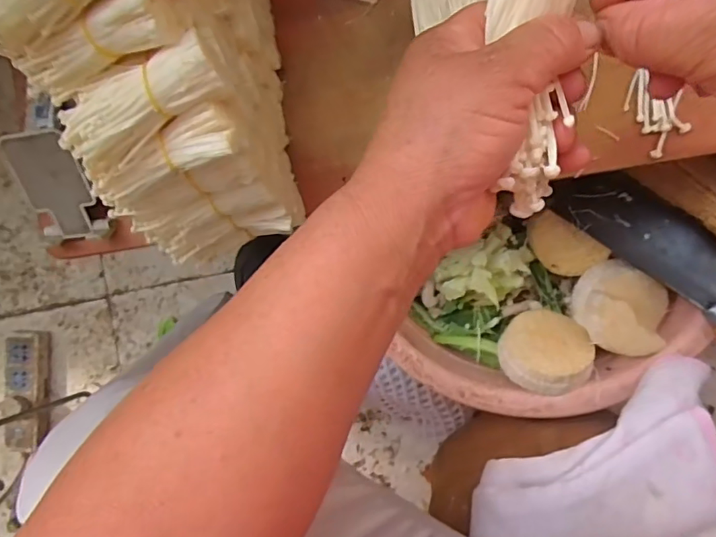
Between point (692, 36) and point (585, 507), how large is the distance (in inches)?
13.02

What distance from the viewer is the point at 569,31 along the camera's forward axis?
202 mm

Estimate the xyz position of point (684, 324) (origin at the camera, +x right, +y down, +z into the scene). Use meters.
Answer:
(0.304, 0.052, 0.481)

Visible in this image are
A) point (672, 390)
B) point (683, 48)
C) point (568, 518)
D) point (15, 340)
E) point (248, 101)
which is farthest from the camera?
point (15, 340)

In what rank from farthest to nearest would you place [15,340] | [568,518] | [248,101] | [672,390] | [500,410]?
1. [15,340]
2. [500,410]
3. [672,390]
4. [568,518]
5. [248,101]

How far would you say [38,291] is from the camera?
29.10 inches

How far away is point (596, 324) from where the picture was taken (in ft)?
1.543

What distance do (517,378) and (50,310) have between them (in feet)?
2.100

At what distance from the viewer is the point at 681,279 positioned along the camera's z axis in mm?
467

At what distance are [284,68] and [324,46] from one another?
3.5cm

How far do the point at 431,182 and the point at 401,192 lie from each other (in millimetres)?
12

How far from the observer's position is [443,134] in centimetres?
19.7

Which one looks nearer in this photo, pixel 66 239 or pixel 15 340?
pixel 66 239

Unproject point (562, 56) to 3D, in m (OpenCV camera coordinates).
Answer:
(0.080, -0.083, 0.202)

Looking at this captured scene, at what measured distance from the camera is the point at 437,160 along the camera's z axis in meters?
0.199

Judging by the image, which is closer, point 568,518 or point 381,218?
point 381,218

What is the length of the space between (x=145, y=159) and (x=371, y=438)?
495 millimetres

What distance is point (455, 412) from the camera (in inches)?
24.10

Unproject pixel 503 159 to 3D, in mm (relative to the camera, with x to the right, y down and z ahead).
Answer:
(58, -43, 206)

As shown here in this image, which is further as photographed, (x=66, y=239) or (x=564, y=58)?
(x=66, y=239)

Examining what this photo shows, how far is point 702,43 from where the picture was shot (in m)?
0.181

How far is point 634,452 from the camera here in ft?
1.282

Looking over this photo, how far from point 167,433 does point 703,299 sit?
463 mm
